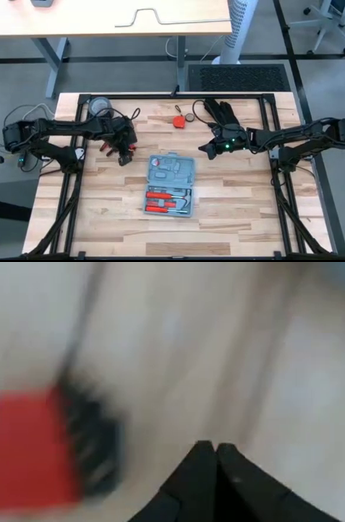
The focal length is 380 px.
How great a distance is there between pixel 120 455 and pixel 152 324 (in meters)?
0.043

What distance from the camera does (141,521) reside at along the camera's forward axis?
0.201 ft

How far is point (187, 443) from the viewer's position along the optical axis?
12.8 cm

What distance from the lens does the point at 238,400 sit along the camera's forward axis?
0.434ft

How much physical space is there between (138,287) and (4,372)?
0.049m

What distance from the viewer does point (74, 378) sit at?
0.120 m

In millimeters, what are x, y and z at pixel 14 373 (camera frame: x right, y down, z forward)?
(-47, -5, 116)

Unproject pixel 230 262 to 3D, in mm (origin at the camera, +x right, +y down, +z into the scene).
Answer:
(20, -44, 131)

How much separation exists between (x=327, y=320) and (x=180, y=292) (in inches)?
2.25

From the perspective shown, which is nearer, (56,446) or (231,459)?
(231,459)

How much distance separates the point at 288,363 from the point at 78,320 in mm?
74

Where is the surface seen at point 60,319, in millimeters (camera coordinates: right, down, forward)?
(-34, -22, 118)

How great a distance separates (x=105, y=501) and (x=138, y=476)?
0.013 m

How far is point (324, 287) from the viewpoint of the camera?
140 mm

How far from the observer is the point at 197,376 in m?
0.129

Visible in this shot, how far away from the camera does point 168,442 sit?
0.127m

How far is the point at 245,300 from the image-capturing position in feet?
0.435

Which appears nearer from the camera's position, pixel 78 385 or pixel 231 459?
pixel 231 459

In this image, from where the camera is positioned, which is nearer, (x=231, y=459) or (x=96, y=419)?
(x=231, y=459)

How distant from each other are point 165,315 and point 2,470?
6.9cm

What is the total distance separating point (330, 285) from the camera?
14.1 cm
